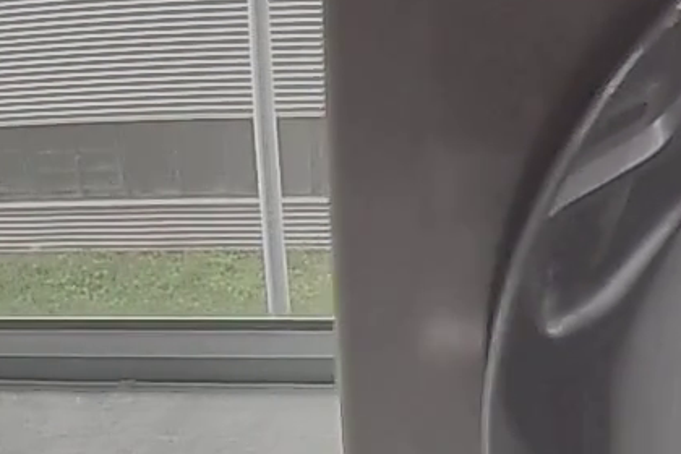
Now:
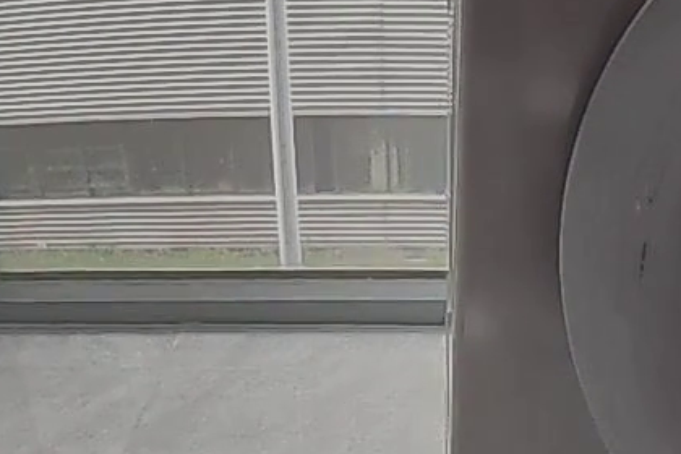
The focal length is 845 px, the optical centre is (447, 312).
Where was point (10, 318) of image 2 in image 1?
out of view
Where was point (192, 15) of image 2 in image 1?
[119, 36]
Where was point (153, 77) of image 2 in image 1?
[79, 106]
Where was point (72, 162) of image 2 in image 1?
out of view
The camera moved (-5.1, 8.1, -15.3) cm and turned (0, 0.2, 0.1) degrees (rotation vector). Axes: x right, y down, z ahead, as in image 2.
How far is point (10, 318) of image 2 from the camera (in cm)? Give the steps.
In image 1: out of view, so can't triangulate
Depth by eye ≈ 129.3 cm
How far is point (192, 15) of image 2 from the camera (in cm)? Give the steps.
In image 1: (119, 36)
Lens distortion: too large to triangulate
Depth by eye ≈ 115.4 cm
